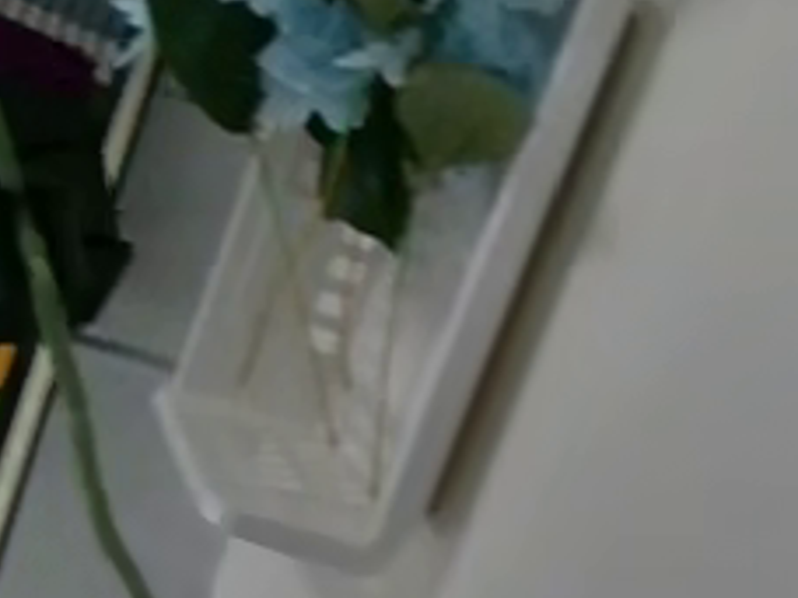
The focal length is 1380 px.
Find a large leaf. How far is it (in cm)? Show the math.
Pixel: (211, 50)
Endpoints: (147, 2), (262, 88)
Apparent size = √((262 - 147)² + (88 - 2)²) = 144 px
True size ≈ 7.9 cm
Depth = focal length · true size / apparent size = 1380 · 7.9 / 144 = 75.7 cm
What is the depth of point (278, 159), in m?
0.90
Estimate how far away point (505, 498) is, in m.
0.69
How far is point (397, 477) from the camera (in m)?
0.71
